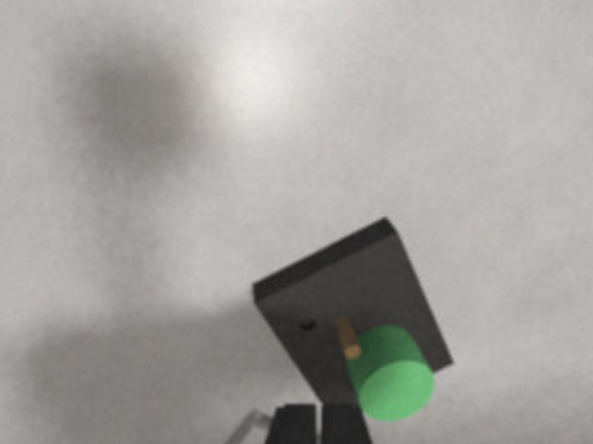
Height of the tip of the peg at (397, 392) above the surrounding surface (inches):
1 in
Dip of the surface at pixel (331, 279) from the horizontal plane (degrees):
0 degrees
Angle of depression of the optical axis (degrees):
64 degrees
